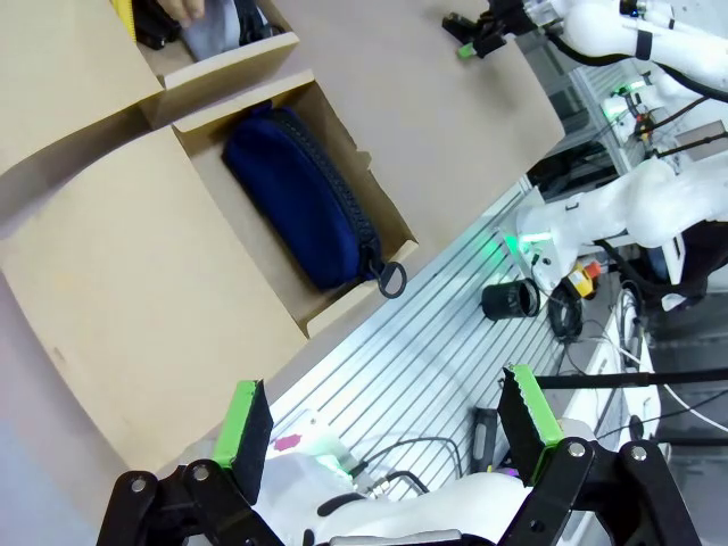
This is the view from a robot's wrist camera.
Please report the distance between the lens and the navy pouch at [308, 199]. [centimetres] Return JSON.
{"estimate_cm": 42.8}
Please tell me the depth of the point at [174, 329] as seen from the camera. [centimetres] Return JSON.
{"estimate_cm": 31.8}
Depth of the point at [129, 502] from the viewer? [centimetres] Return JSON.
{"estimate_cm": 7.9}
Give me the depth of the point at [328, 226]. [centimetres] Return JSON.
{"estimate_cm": 43.1}
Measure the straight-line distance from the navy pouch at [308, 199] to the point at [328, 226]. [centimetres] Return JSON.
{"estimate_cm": 3.6}
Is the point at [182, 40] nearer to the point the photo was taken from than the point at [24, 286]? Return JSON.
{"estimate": false}
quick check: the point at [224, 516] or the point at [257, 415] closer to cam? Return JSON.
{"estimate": "point at [224, 516]"}
